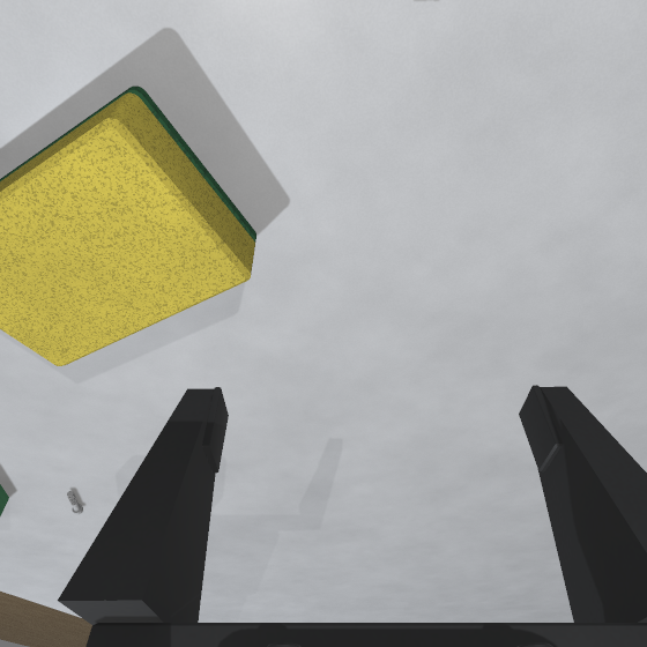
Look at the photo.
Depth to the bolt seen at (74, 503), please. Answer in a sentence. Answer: In this image, the depth of the bolt seen at (74, 503) is roughly 37.9 centimetres.
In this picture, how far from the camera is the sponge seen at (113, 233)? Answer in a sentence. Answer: In this image, the depth of the sponge seen at (113, 233) is roughly 16.6 centimetres.
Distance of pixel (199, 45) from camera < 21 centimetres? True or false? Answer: True.
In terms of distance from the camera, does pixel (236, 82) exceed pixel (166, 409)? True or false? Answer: False.
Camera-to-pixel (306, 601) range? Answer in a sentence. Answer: The camera sees pixel (306, 601) at a depth of 61.8 centimetres.
